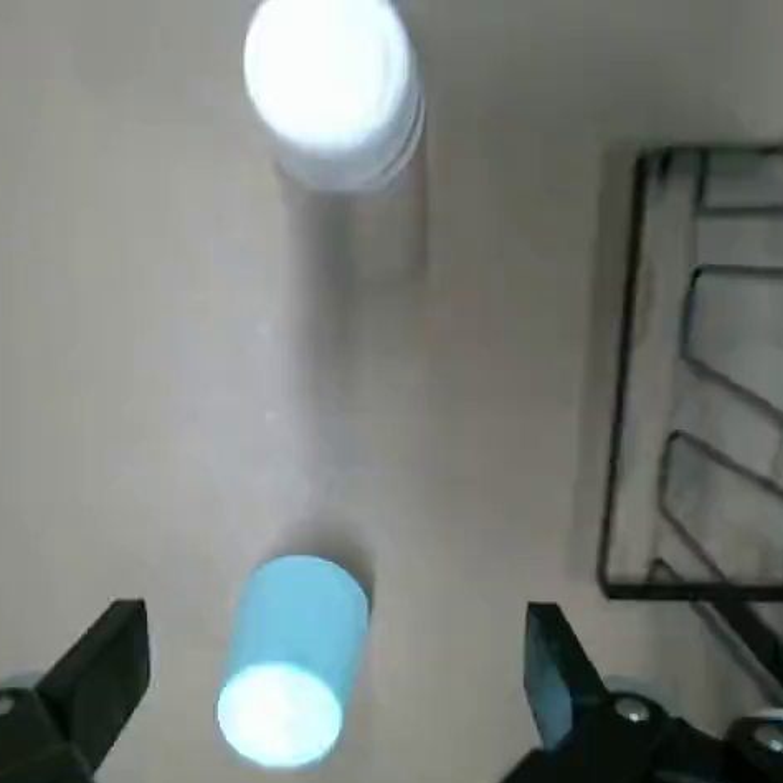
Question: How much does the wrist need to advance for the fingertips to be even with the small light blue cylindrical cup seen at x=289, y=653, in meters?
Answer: About 0.123 meters

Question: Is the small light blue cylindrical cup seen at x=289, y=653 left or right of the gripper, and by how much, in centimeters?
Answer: Left: 3.2 centimeters

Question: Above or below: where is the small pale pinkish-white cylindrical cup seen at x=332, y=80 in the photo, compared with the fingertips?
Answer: Above

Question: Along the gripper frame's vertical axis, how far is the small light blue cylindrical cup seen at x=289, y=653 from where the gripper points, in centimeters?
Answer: Down: 7.7 centimeters

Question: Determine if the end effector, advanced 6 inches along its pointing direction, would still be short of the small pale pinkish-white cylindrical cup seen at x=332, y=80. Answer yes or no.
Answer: No

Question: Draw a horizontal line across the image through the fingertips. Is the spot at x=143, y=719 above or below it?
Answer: Below

